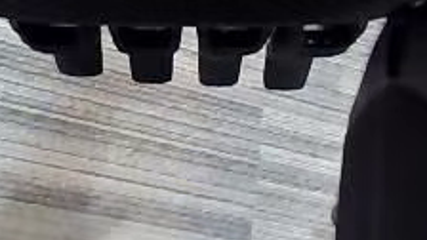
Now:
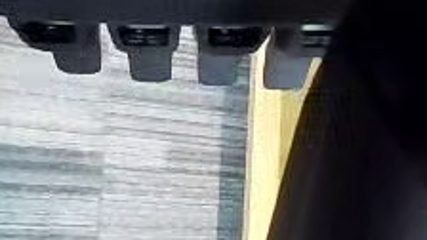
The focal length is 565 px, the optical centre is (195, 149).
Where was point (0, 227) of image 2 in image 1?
out of view
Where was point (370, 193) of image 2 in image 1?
on the gripper
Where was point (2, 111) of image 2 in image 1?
out of view
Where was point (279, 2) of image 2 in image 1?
on the gripper
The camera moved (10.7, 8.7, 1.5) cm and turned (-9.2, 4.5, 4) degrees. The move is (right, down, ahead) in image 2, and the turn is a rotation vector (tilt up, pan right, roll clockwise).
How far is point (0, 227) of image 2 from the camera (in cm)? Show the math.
In image 1: out of view, so can't triangulate
Depth ≈ 55.9 cm
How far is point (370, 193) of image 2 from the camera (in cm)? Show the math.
In image 1: it moves with the camera, so can't triangulate
Depth ≈ 4.7 cm
